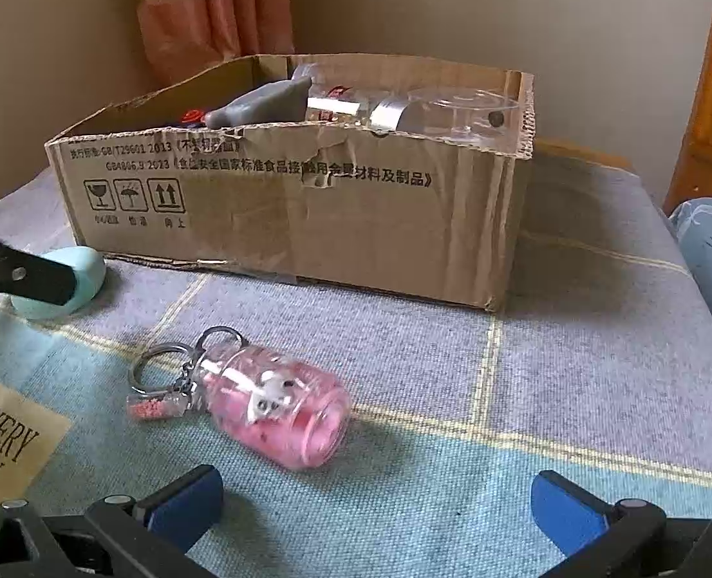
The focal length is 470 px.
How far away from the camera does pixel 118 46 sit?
2.151ft

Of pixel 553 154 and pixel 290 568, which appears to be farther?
pixel 553 154

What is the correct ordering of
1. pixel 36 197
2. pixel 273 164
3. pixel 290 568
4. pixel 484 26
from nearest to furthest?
pixel 290 568 → pixel 273 164 → pixel 36 197 → pixel 484 26

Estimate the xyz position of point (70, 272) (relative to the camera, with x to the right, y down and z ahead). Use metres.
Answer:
(-0.127, -0.012, 0.188)

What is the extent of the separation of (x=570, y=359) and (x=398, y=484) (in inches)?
3.88

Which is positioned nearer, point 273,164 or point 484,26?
point 273,164

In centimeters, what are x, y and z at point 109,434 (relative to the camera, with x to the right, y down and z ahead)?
(-9.8, 5.4, 16.6)

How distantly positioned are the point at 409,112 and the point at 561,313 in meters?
0.17

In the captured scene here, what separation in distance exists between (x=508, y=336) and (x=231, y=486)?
0.436 ft

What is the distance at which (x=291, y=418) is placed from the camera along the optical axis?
13.2 centimetres

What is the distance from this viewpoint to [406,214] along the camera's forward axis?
0.19m

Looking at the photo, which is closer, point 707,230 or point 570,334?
point 570,334

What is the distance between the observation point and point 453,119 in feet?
1.07

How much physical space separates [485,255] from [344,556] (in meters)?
0.13

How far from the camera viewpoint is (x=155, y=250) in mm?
248

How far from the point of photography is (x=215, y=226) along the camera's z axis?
227 mm

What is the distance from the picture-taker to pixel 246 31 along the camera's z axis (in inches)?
26.74

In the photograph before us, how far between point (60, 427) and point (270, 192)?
135 millimetres

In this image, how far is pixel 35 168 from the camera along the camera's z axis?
1.920 feet

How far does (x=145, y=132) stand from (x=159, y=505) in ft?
0.57

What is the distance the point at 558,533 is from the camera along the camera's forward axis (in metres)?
0.11

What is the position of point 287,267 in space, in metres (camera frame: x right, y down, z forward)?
(-0.033, -0.011, 0.229)

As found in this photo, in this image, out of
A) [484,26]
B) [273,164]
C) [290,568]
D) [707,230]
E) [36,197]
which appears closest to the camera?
[290,568]
